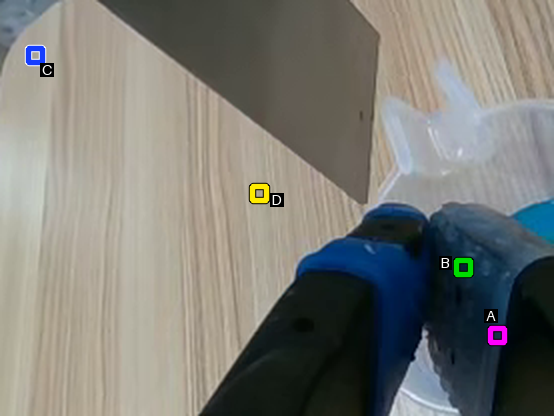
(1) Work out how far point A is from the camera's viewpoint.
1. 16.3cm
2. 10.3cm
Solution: 2.
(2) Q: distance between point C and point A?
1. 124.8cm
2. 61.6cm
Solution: 2.
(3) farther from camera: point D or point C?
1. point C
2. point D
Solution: 1.
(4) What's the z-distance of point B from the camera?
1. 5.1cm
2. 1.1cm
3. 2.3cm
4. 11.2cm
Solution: 4.
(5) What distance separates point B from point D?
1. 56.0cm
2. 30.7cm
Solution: 2.
